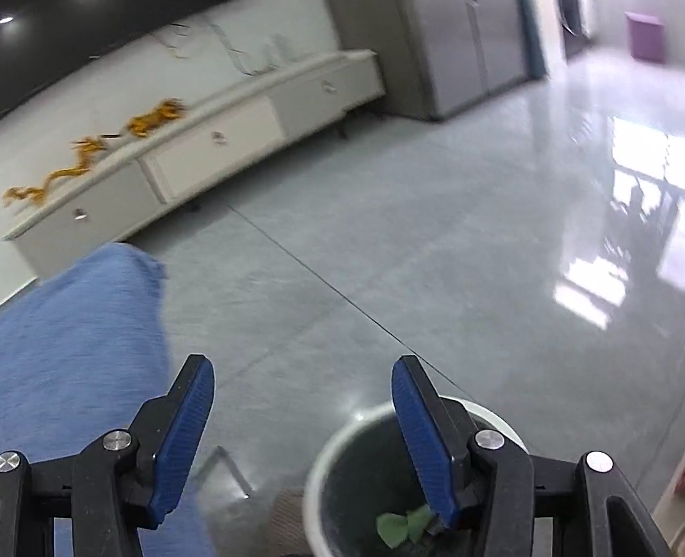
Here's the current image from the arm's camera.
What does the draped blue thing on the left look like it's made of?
Soft fabric, maybe towelling
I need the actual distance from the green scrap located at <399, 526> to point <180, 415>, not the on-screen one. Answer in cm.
Roughly 52.4 centimeters.
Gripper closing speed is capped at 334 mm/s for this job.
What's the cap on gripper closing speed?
It's capped at 334 mm/s.
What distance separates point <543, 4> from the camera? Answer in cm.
168.6 centimeters, roughly.
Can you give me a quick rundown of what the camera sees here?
It's an indoor room with a shiny grey tiled floor and a long, low cabinet with drawers along the wall at the left. Two dark gripper fingers with blue pads are in the foreground, above a round bin with a pale rim and something green inside. Blue fabric covers something at the lower left, and a purple bin-like object sits far off at the upper right.
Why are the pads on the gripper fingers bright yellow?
They aren't yellow; the pads are blue.
